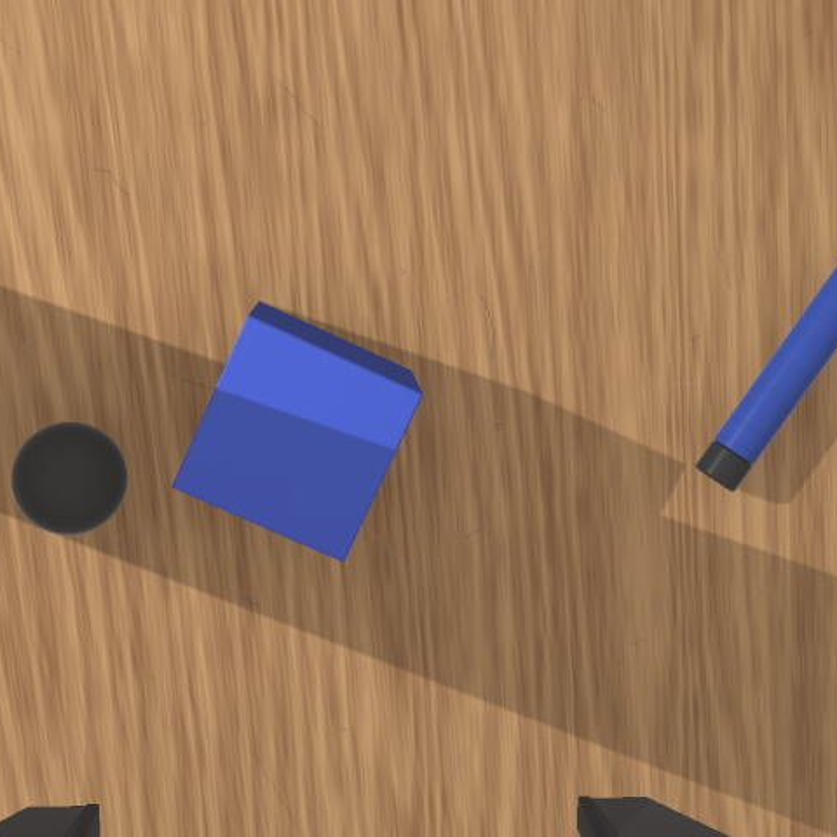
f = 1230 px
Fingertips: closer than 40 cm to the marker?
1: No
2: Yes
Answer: 2
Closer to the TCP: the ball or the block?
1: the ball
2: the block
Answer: 2
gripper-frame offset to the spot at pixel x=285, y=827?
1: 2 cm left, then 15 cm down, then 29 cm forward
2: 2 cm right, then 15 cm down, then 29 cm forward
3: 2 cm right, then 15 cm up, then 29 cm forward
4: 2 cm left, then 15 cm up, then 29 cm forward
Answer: 1
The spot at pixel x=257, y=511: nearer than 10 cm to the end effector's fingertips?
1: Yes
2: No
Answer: 2
